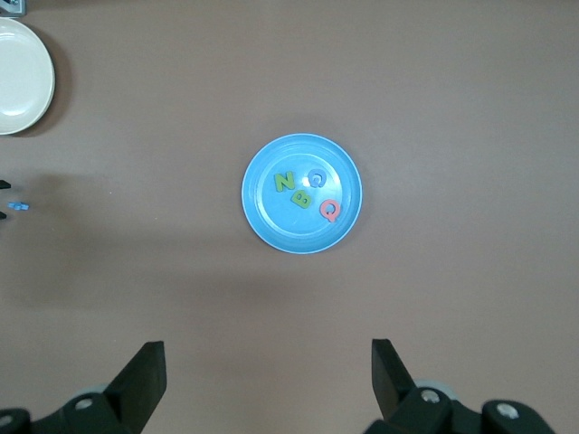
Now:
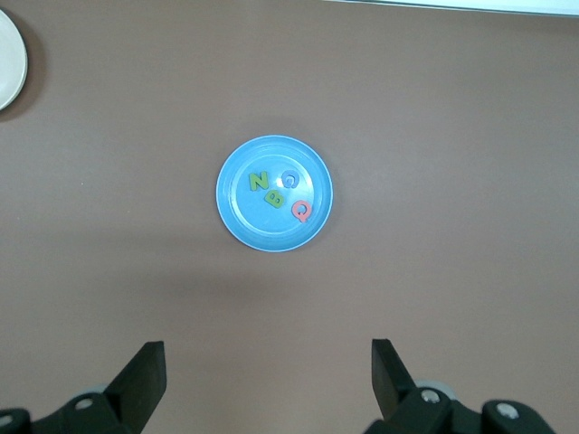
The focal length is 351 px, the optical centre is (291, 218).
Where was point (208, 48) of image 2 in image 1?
[228, 49]
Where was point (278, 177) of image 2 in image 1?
[304, 177]
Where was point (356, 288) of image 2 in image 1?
[391, 289]
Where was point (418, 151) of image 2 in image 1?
[451, 142]
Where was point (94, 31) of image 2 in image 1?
[116, 40]
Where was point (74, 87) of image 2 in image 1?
[99, 97]
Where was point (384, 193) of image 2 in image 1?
[416, 187]
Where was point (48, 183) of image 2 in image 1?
[78, 194]
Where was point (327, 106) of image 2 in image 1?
[352, 100]
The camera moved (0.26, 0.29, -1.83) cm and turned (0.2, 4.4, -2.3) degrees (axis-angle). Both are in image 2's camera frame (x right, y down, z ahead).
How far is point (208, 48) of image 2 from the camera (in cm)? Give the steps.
In image 1: (228, 49)
Lens distortion: small
Corrected for the turn = (228, 49) rotated by (-0.2, -4.4, 2.3) degrees = (207, 45)
Parallax in y = 45 - 48 = -3 px, too small to triangulate
Depth: about 60.7 cm
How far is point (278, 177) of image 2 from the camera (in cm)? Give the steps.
In image 1: (304, 177)
Lens distortion: small
Corrected for the turn = (304, 177) rotated by (-0.2, -4.4, 2.3) degrees = (279, 178)
Parallax in x = 279 - 278 = 1 px, too small to triangulate
Depth: about 61.3 cm
